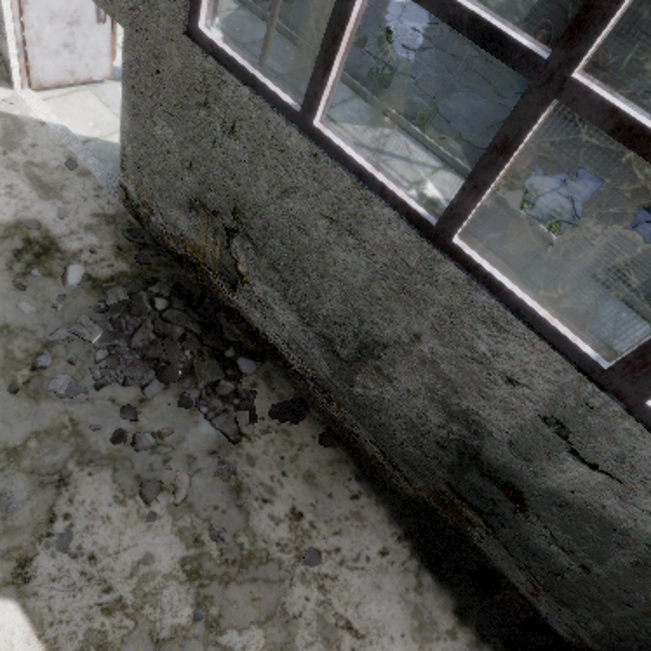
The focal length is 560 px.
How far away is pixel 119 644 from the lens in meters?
4.17

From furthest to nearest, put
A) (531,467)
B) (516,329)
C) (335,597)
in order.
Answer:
(335,597) > (531,467) > (516,329)

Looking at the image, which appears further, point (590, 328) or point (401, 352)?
point (590, 328)

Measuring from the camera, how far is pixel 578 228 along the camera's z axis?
9.19m

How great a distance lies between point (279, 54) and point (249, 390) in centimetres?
668

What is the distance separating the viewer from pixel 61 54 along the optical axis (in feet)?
22.7

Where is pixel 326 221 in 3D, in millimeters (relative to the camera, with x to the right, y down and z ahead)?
(-9, -811, 4275)

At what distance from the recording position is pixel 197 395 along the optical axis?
5.43 metres

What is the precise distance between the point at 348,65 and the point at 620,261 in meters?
5.63

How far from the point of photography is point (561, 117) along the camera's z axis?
35.8 ft

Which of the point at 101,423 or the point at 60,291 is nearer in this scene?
the point at 101,423

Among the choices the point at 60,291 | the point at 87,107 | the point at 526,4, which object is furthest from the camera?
the point at 526,4

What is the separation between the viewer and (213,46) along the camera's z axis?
4178 millimetres

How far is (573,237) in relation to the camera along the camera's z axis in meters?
9.01

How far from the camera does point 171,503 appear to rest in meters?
4.82

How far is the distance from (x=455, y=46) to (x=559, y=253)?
5.60 m

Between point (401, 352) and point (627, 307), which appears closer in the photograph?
point (401, 352)

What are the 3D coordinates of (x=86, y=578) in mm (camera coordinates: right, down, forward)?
(-1887, 1968, 4318)

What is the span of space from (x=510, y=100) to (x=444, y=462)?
863 centimetres

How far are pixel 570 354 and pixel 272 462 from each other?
2898 mm

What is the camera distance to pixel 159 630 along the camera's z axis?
14.1 feet

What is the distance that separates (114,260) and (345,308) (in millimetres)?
2919

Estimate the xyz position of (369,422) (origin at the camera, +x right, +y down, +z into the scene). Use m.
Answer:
(0.38, 0.86, 5.21)
